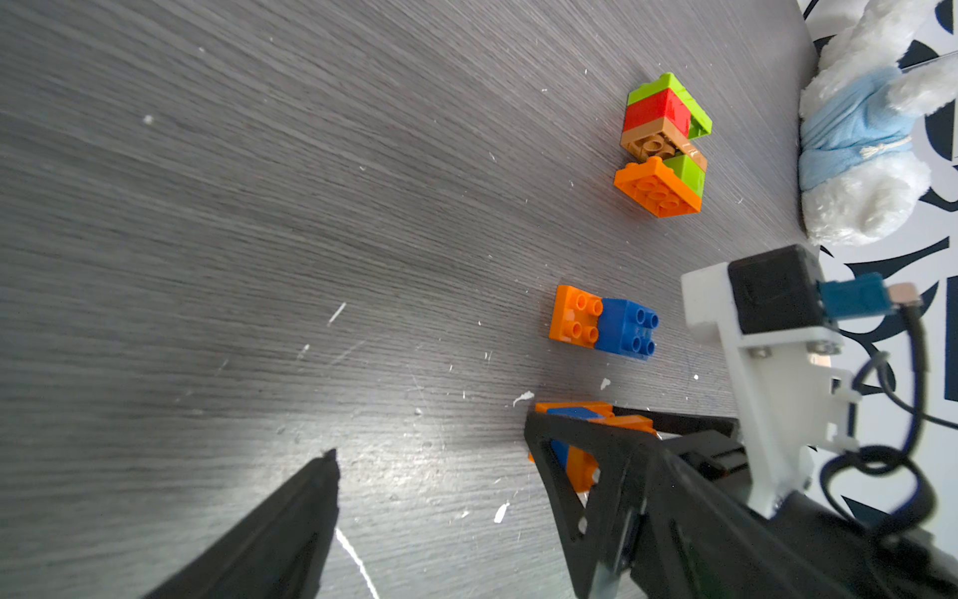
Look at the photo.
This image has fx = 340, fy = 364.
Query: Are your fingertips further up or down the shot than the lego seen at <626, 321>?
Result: down
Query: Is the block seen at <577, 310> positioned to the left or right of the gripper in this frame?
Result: right
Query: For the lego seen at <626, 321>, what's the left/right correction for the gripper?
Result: 8.4 cm right
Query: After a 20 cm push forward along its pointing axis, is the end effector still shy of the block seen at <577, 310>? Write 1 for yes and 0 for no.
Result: 0
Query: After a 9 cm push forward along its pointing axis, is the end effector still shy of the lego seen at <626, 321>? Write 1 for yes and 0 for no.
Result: 1
